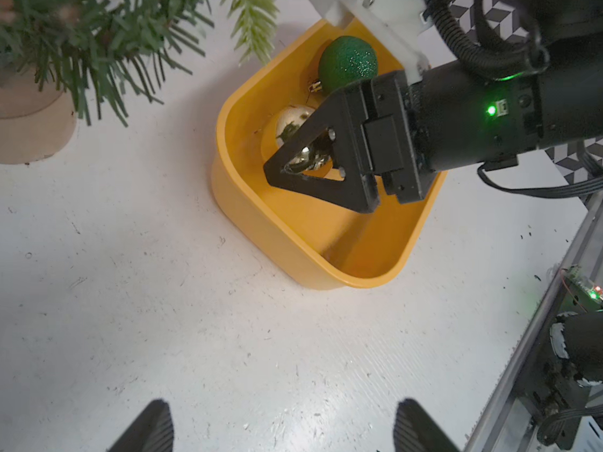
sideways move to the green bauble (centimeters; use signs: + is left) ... -8.3
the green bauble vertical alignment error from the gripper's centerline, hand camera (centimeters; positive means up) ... 4.6
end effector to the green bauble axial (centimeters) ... 29.6
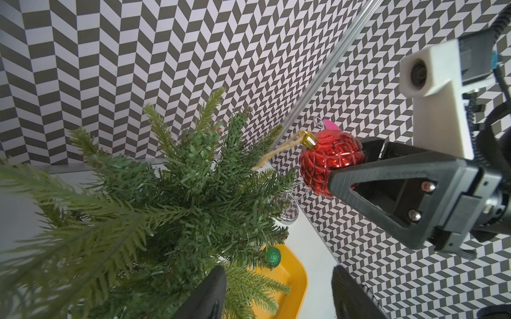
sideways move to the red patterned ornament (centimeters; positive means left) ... -5.2
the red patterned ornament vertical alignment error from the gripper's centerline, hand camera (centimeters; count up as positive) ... 3.6
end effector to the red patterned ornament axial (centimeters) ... 6.6
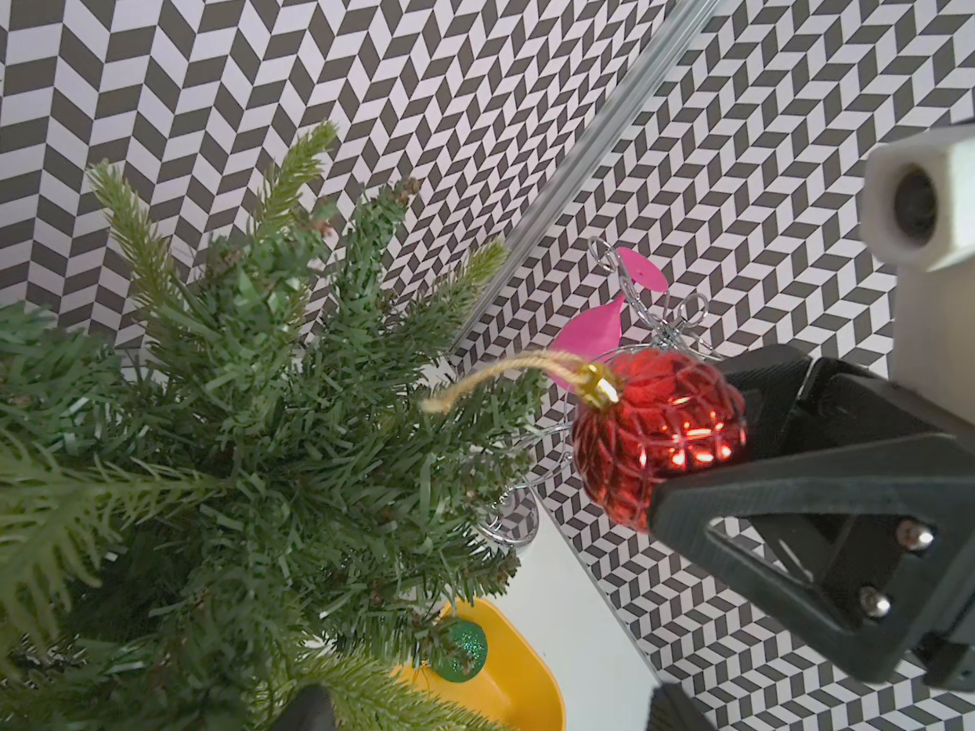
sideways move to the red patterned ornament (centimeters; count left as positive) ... -5.8
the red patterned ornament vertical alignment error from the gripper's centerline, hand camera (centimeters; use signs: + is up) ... 1.4
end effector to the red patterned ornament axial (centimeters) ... 7.1
